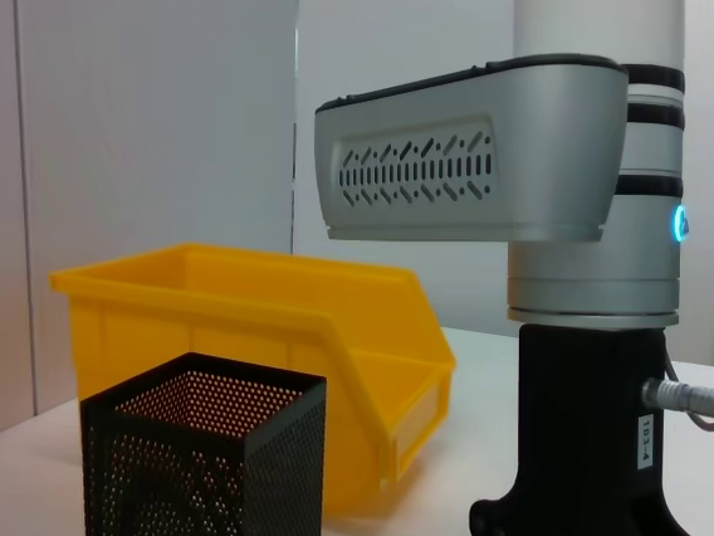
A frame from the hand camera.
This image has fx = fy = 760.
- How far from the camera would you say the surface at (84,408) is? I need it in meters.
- 0.286 m or so.
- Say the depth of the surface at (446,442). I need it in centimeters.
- 53.1 cm, roughly.
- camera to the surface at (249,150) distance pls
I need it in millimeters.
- About 793 mm from the camera.
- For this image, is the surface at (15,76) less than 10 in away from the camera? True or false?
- False.
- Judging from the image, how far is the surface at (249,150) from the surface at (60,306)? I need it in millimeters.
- Straight line: 294 mm.
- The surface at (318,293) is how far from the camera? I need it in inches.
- Somewhere near 20.9 in.
